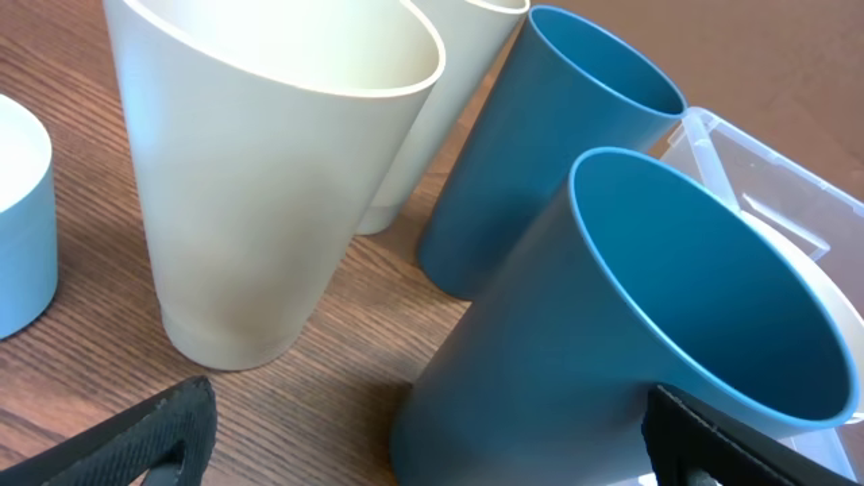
Question: From the camera's view, which way would the small blue cup at pixel 29,222 have to be slid to move it away from the gripper, left or right?
A) left
B) right
Answer: A

Question: If the small blue cup at pixel 29,222 slid straight toward the gripper, which way would it move across this image, left or right?
A) right
B) left
Answer: A

Question: If every pixel's x were replaced by width minus x, which side would the dark blue cup at pixel 583,96 land on, right or left?
A) left
B) right
Answer: A

Question: Should a centred tool travel away from or towards the right side of the frame to grab the dark blue cup at pixel 583,96?
A) away from
B) towards
Answer: B

